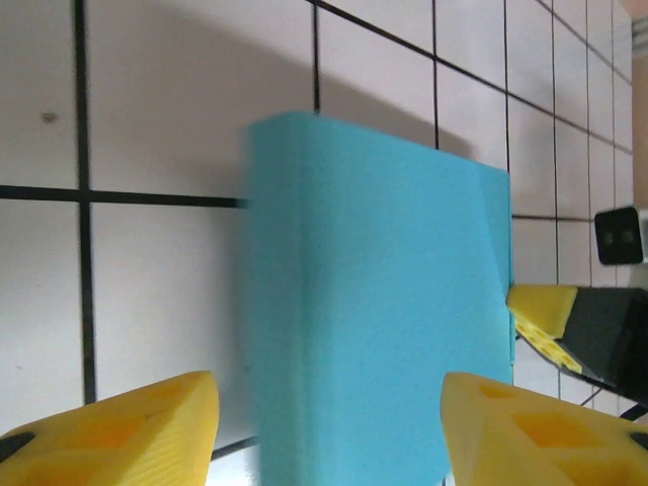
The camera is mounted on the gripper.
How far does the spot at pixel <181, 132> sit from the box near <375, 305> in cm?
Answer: 10.0 centimetres.
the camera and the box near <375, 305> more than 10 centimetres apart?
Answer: Yes.
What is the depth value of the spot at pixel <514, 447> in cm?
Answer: 6.0 centimetres.
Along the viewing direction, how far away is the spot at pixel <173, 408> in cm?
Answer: 7.2 centimetres.
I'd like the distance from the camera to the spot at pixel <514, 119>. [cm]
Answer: 33.1 centimetres.
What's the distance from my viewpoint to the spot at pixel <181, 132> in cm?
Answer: 15.0 centimetres.
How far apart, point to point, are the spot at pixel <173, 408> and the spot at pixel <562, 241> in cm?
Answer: 42.2 centimetres.
